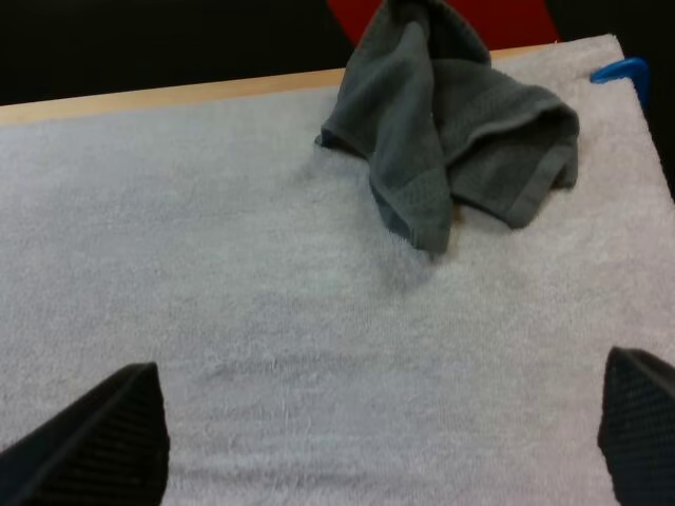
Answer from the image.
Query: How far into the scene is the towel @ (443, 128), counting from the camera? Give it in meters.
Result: 0.584
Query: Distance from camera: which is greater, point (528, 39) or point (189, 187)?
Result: point (528, 39)
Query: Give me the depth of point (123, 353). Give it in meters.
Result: 0.506
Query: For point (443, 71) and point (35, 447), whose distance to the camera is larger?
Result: point (443, 71)
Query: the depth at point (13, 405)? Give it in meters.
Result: 0.491
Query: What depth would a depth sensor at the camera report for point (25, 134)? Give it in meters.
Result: 0.762
